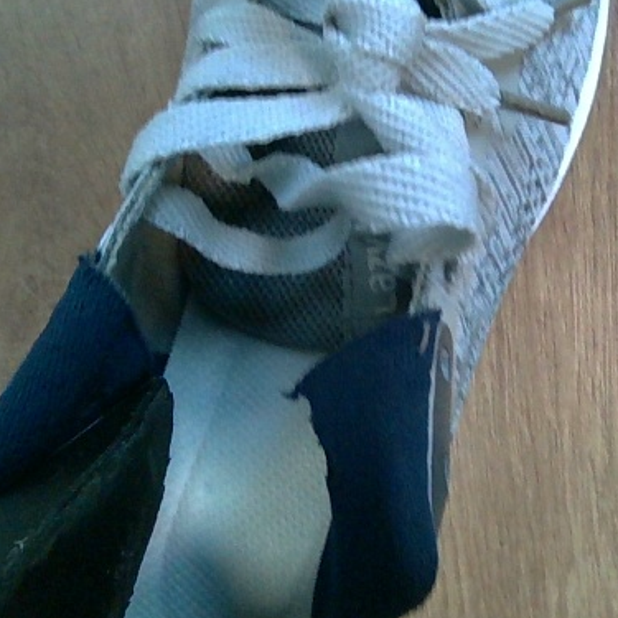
- What translation, sideways and vertical only, points the jaws at the sneaker at 407,50? Tell me briefly.
- Approximately 0.6 centimeters to the left and 4.9 centimeters up.
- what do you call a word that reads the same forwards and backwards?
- a palindrome
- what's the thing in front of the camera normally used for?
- It's a shoe, worn on the foot for walking and everyday protection.
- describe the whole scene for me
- A close-up from above of a worn grey and white lace-up sneaker on a brown wood-grain surface. The dark blue fabric around its opening looks torn or frayed, and the pale insole shows inside. A dark shape, possibly part of the gripper, sits at the lower left.
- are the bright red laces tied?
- The laces aren't red, they're white or light grey, and they look tied in a bow or knot near the top of the photo.
